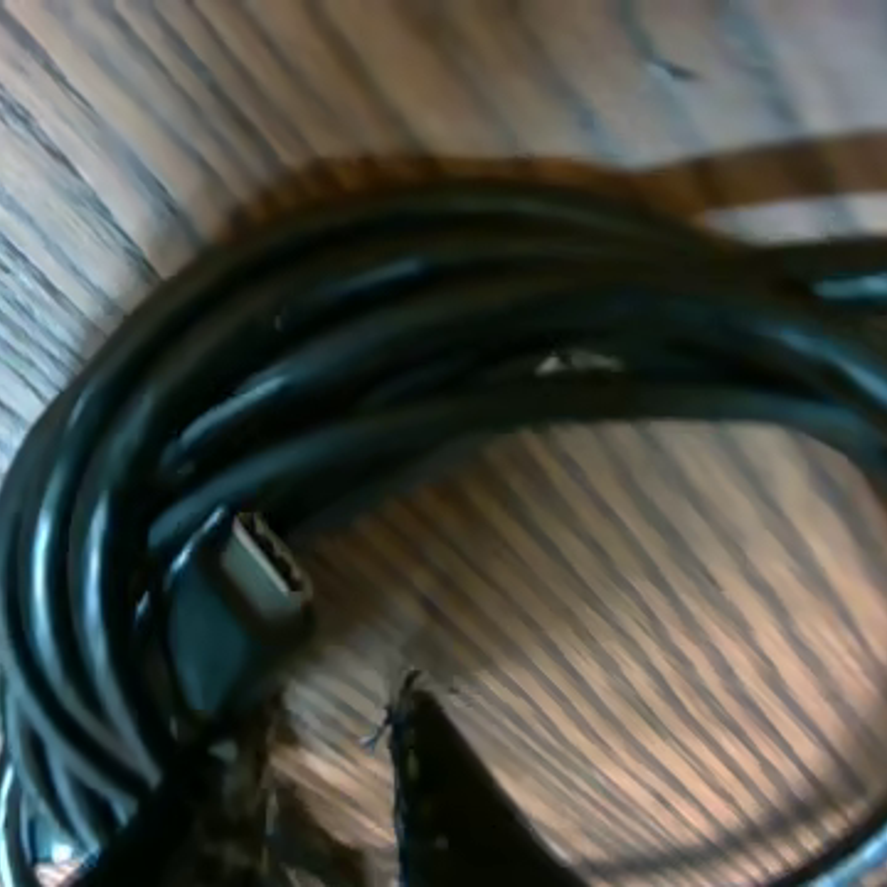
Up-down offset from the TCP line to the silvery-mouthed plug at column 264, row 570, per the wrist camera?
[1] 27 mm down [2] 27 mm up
2
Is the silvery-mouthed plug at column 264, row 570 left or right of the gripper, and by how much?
6 mm left
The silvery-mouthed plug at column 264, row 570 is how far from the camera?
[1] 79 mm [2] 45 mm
1
